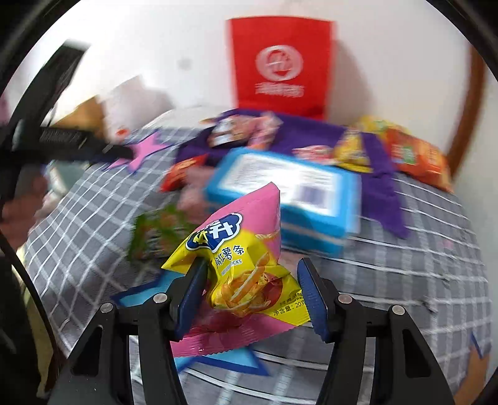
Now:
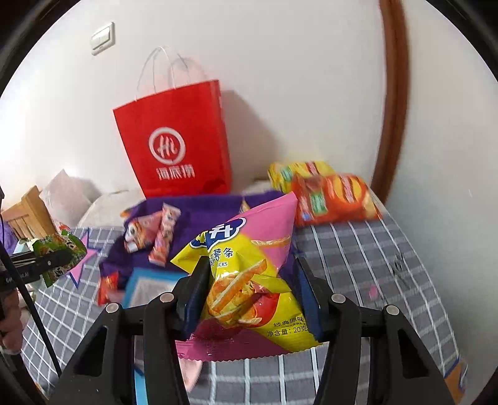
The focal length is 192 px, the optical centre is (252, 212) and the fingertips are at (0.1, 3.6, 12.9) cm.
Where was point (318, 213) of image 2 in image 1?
[409, 162]
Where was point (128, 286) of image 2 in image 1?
[221, 163]
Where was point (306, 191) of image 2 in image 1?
[401, 141]
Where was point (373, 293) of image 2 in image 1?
[446, 245]
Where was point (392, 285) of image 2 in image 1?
[459, 246]
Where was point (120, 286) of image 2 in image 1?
[209, 163]
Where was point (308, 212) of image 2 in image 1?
[400, 157]
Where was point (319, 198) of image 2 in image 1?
[410, 151]
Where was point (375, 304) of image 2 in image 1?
[449, 254]
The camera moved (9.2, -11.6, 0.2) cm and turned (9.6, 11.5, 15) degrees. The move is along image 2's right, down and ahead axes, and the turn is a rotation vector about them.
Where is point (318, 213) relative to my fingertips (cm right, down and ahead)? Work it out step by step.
Same point in image 1: (409, 162)
Lens distortion: too large to triangulate
Estimated depth ≈ 34.7 cm
Right of the camera ≈ 12.5 cm
Down from the camera ≈ 0.3 cm
Offset = (right, down, depth) − fingertips = (12.5, 0.3, 34.7) − (0.1, 3.6, 12.9) = (12.4, -3.3, 21.8) cm
Between the fingers? no
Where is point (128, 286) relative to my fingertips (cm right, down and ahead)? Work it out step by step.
Same point in image 1: (221, 163)
Lens distortion: too large to triangulate
Estimated depth ≈ 21.5 cm
Right of the camera ≈ -17.6 cm
Down from the camera ≈ 10.5 cm
Offset = (right, down, depth) − fingertips = (-17.6, 10.5, 21.5) − (0.1, 3.6, 12.9) = (-17.7, 6.9, 8.6) cm
Between the fingers? no
